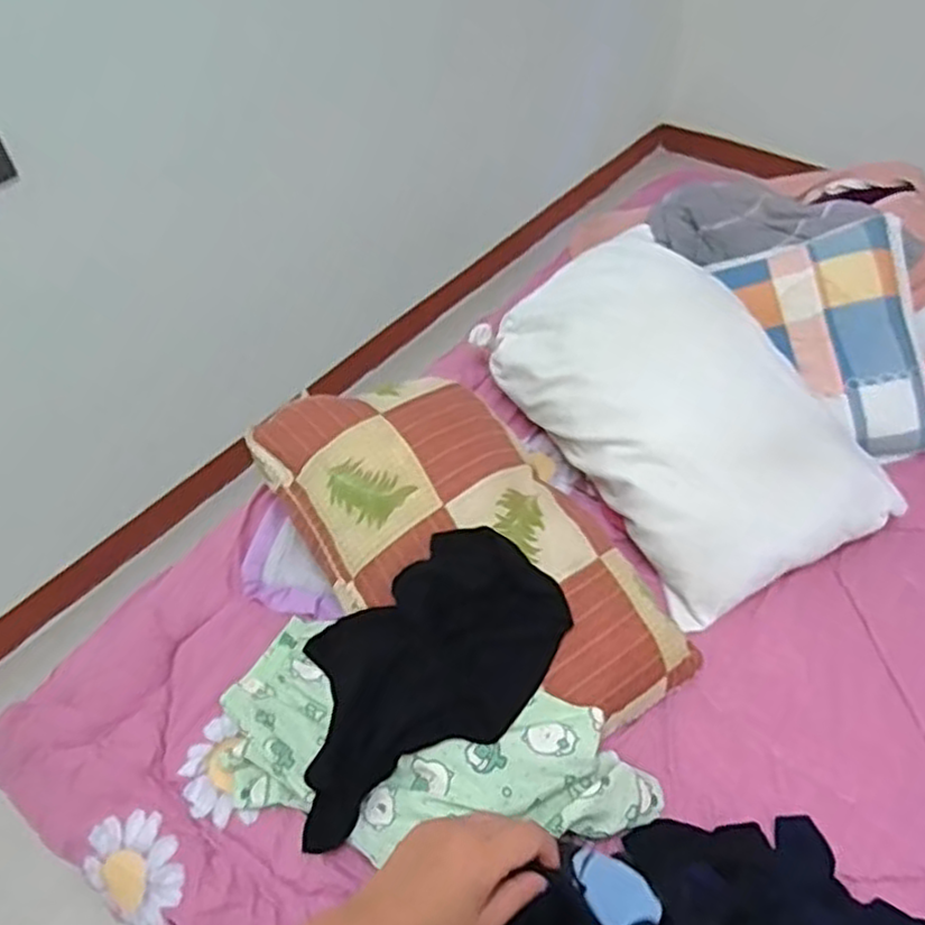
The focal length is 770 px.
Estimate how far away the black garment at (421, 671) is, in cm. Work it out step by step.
Endpoints: (303, 833), (570, 611)
Actual span ≈ 41.1 cm
Apparent span = √((570 − 303)² + (833 − 611)²) = 347 px
Depth = focal length × actual span / apparent span = 770 × 41.1 / 347 = 91.2 cm
